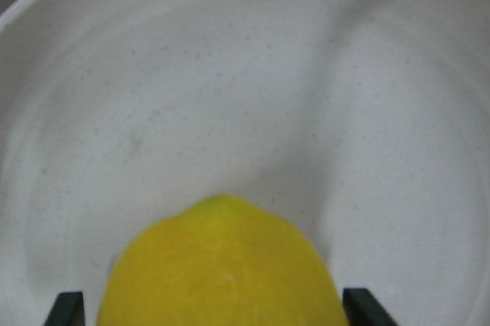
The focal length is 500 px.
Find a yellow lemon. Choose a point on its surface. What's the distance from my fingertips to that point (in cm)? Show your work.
Where the fingertips would meet: at (210, 308), depth ≈ 16.0 cm
Yellow lemon: at (226, 300), depth ≈ 10.8 cm
Forward = object depth − fingertip depth = 10.8 − 16.0 = -5.2 cm
Right of the fingertips ≈ -0.1 cm
Down from the fingertips ≈ -2.1 cm
Straight-line distance = √(forward² + right² + down²) = √((-5.2)² + (-0.1)² + (-2.1)²) = 5.6 cm
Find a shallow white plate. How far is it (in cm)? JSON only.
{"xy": [258, 63], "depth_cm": 14.2}
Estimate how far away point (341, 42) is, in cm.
13.9
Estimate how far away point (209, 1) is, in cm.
13.5
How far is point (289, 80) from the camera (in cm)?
14.3
